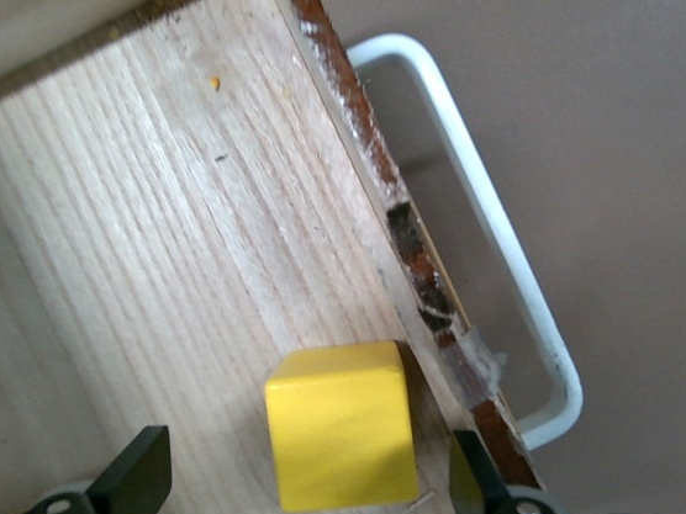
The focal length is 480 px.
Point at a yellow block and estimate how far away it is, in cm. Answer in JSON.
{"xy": [336, 401], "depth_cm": 16.5}
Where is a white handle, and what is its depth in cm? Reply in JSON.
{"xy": [542, 427], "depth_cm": 18.2}
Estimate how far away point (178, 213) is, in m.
0.214
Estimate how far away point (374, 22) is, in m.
0.313
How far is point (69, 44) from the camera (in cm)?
21.1
